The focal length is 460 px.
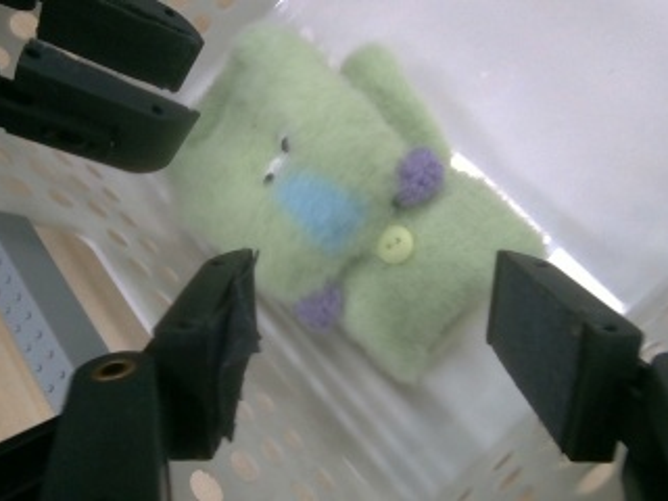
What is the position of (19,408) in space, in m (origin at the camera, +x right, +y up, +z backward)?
(-0.141, -0.071, -0.201)

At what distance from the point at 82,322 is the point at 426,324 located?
0.092m

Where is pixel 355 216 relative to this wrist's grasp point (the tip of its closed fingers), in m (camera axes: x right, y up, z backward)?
(-0.002, 0.016, -0.015)

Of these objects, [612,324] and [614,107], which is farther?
[614,107]

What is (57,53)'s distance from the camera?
0.105 metres

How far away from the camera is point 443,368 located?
158 mm

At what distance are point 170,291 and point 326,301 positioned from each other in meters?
0.070

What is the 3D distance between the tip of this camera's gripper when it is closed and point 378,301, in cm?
2.5

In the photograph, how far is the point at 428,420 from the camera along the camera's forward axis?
0.156 meters

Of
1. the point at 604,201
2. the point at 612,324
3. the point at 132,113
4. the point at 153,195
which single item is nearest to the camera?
the point at 612,324

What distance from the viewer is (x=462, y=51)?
7.02 inches

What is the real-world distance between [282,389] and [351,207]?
8.1 centimetres

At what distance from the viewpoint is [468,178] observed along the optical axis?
13.8 cm

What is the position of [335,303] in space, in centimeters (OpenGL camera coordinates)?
(0.0, -1.6, -13.9)

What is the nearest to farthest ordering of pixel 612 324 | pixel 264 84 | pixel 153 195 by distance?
pixel 612 324
pixel 264 84
pixel 153 195

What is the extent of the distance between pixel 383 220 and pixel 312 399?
0.076 metres

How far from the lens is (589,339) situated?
0.067 m

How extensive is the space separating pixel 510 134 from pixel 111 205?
158mm

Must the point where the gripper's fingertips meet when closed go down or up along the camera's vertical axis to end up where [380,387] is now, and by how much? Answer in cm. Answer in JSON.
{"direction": "down", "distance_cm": 4.2}

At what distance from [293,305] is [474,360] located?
6.7cm

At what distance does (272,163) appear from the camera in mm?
132

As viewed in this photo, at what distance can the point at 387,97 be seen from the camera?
0.141m

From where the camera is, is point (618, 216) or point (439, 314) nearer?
point (439, 314)

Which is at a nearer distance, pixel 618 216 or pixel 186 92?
pixel 618 216

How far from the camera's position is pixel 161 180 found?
0.658 ft

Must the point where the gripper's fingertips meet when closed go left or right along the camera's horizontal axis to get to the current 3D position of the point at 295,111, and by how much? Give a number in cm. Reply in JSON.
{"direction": "left", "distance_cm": 1.9}

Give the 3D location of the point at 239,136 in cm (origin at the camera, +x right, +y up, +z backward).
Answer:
(-2.9, 3.5, -13.8)
